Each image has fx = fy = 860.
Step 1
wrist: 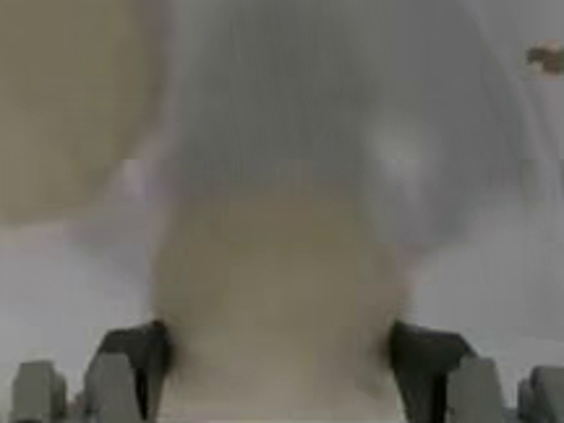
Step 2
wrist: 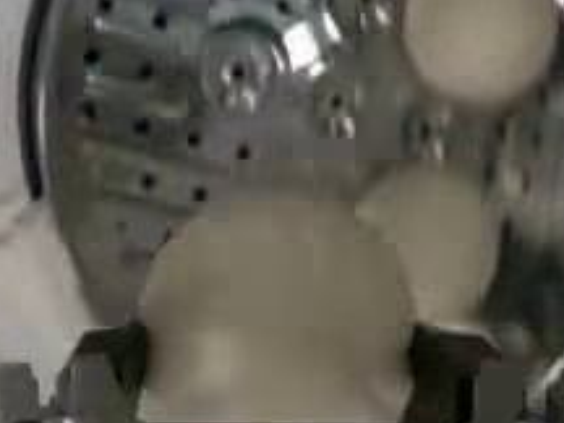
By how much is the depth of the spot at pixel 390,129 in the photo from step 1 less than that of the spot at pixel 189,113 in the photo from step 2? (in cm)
10.4 centimetres
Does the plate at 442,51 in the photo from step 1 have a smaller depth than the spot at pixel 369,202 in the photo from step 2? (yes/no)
Yes
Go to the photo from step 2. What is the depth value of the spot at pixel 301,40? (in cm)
Around 38.4 centimetres
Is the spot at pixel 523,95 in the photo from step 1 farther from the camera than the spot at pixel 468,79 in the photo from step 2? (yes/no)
No
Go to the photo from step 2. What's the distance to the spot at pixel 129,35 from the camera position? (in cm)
Around 35.3 centimetres
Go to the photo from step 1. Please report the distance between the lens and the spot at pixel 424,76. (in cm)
Around 26.5 centimetres
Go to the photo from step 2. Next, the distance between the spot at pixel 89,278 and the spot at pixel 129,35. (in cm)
Around 10.5 centimetres
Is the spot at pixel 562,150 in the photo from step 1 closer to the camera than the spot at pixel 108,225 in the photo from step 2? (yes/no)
Yes
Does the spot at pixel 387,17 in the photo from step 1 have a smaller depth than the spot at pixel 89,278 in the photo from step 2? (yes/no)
Yes
